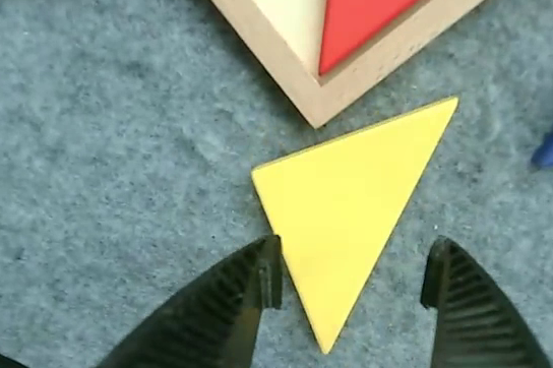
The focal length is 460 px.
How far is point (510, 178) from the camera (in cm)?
15.0
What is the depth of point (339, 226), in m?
0.15
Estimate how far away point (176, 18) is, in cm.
14.7
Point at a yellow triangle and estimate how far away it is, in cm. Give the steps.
Location: (334, 197)
Opposite edges: (268, 162), (393, 227)
Size in pixels = sqrt((393 - 268)^2 + (227 - 162)^2) = 141 px
Physical size ≈ 4.5 cm
Distance from the camera = focal length * physical size / size in pixels = 460 * 4.5 / 141 = 14.7 cm
